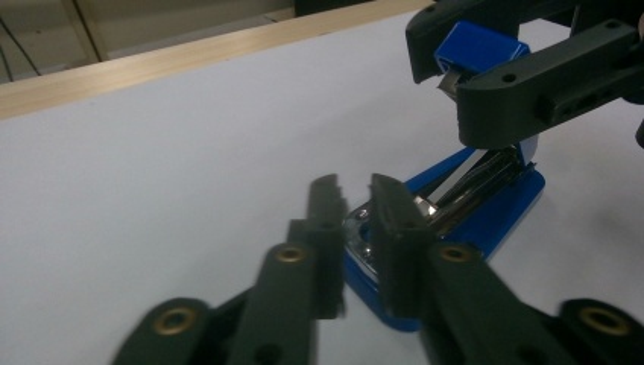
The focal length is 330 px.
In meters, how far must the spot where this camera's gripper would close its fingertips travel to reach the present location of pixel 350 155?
0.100

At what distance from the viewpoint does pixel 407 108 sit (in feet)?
0.835

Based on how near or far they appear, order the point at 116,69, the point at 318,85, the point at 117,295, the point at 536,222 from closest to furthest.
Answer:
the point at 117,295 → the point at 536,222 → the point at 318,85 → the point at 116,69

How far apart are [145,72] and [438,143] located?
271mm

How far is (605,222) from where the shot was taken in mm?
184

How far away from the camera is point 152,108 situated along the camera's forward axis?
0.232m

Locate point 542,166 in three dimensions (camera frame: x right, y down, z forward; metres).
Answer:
(0.145, -0.011, 0.215)

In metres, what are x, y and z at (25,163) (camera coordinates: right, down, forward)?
(-0.169, -0.011, 0.186)

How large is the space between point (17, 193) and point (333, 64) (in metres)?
0.239

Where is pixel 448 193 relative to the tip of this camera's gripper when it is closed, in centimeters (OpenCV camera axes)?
(4.8, -0.2, 3.6)

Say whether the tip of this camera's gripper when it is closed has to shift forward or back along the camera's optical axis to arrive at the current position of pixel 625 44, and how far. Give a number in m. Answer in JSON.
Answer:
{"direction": "back", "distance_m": 0.027}

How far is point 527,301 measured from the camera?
5.77 inches

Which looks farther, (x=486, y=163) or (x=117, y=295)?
(x=486, y=163)

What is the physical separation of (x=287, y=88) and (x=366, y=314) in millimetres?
186

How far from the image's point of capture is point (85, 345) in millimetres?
123

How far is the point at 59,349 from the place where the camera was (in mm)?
121

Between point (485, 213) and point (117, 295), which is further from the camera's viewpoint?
point (485, 213)

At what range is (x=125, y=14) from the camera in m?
1.156

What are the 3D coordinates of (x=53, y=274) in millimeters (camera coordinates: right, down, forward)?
(-116, 40, 141)

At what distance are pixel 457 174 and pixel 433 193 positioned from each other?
0.063ft

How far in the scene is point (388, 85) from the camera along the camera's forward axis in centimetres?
27.6

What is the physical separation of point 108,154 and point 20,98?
0.143 meters

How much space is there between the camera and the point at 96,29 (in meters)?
1.122

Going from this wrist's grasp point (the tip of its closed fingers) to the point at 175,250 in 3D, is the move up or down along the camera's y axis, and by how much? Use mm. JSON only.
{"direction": "down", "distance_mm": 24}

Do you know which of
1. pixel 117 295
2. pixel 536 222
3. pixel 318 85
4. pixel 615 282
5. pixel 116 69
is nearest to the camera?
pixel 117 295

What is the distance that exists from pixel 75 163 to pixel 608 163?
338 millimetres

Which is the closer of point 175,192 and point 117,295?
point 117,295
